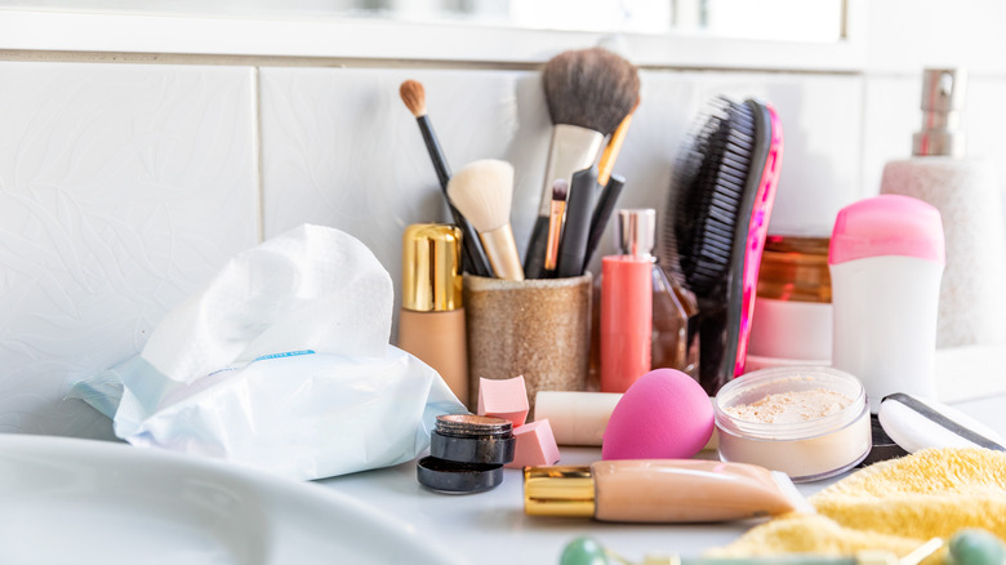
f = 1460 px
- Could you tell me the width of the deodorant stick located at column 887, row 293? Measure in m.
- I'd say 0.06 m.
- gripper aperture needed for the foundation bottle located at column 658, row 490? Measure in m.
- 0.03 m, roughly.
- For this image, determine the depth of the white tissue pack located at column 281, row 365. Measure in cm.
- 72 cm.
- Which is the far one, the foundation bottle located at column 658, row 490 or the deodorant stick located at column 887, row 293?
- The deodorant stick is further away.
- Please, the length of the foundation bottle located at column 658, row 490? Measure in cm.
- Around 13 cm long.
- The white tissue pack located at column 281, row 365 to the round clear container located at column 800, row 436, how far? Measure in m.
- They're about 0.26 m apart.
